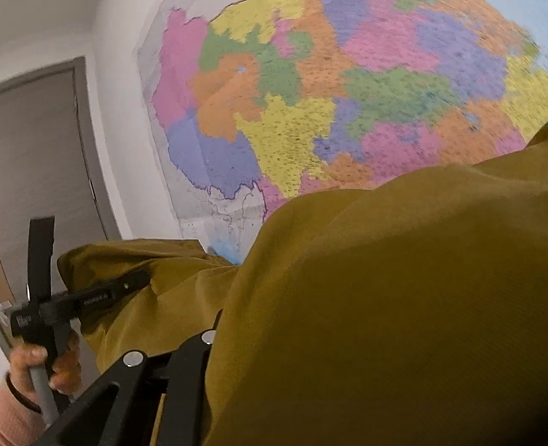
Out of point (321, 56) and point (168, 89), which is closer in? point (321, 56)
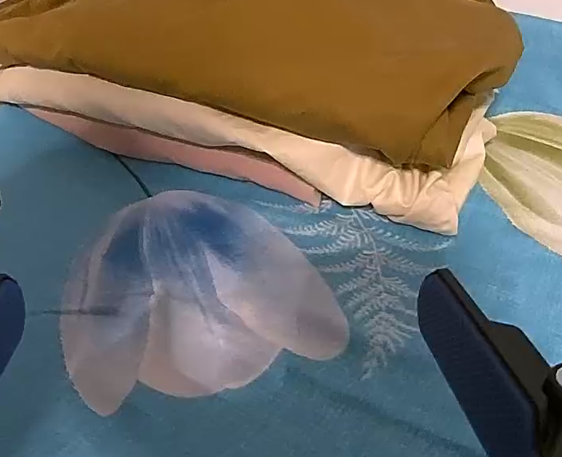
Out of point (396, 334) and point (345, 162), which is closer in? point (396, 334)
